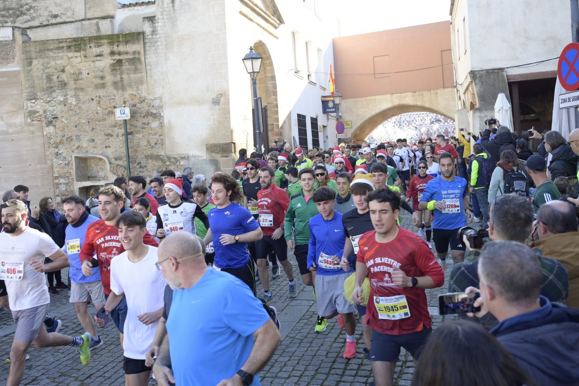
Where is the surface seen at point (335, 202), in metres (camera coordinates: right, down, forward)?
(0.56, 0.11, 6.61)

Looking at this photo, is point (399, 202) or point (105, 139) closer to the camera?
point (399, 202)

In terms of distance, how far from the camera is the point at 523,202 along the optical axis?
3039 millimetres

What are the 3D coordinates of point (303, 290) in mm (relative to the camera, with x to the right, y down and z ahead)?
(215, 1524, 8406)

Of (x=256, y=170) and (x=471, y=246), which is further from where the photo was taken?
(x=256, y=170)

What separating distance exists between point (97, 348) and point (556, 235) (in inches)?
211

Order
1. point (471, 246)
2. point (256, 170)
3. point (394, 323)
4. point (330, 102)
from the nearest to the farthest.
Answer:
point (471, 246) → point (394, 323) → point (256, 170) → point (330, 102)

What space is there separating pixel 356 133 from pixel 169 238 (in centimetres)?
3721

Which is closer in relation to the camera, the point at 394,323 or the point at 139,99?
the point at 394,323

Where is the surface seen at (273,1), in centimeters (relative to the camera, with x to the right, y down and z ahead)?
(-63, -769, 2170)

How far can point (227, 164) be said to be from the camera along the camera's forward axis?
56.4 feet

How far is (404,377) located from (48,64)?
1668 centimetres

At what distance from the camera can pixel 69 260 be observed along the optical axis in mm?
6387

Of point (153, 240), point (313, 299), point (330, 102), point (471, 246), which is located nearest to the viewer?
point (471, 246)

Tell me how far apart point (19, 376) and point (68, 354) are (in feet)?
4.81

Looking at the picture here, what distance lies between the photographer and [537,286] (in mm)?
2123

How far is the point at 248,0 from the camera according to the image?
18781 mm

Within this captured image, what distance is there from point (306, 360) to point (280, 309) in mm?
1929

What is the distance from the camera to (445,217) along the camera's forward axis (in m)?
7.38

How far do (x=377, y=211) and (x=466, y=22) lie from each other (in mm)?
16563

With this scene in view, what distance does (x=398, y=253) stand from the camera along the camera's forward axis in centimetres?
395

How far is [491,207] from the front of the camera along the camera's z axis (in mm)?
3203

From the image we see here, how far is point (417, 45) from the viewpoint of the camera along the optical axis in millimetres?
35812
